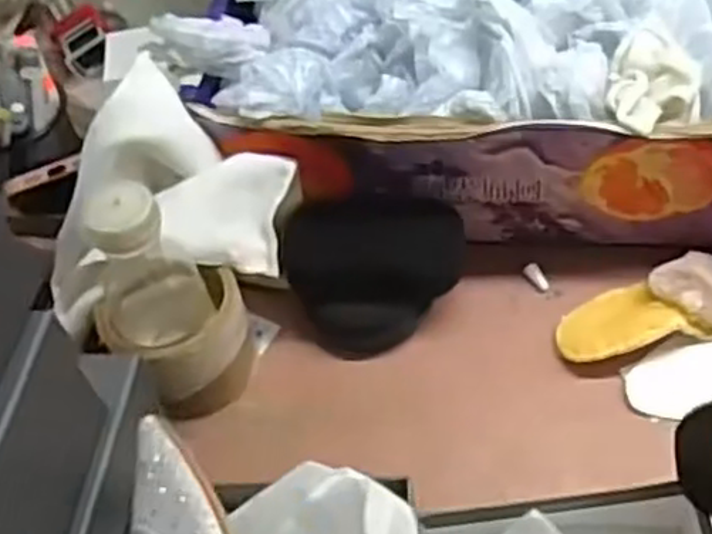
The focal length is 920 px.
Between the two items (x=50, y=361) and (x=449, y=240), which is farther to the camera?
(x=449, y=240)

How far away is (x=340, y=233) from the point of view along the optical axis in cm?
67.1

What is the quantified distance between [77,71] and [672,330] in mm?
540

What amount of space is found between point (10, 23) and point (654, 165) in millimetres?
542

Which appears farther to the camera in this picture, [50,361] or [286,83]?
[286,83]

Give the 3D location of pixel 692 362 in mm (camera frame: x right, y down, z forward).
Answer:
(233, 67, 614)

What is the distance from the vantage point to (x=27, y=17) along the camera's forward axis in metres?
0.84

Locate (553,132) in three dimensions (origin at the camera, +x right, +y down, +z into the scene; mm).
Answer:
(132, -89, 593)

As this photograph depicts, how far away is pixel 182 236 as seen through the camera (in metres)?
0.62

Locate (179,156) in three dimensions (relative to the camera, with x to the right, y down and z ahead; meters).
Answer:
(-0.112, -0.073, 0.616)

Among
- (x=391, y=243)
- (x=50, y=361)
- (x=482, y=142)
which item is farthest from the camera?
(x=391, y=243)

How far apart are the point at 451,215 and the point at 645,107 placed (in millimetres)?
158

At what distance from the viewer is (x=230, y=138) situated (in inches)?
25.55

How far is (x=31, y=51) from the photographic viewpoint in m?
0.70

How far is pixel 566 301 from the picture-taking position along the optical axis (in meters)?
0.67

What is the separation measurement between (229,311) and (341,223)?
4.10 inches

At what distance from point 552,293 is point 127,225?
311 millimetres

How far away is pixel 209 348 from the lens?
620mm

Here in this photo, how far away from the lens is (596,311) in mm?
642

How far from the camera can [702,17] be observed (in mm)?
634

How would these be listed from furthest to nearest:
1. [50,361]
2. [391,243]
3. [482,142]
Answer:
[391,243]
[482,142]
[50,361]

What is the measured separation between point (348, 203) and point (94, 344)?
7.57 inches
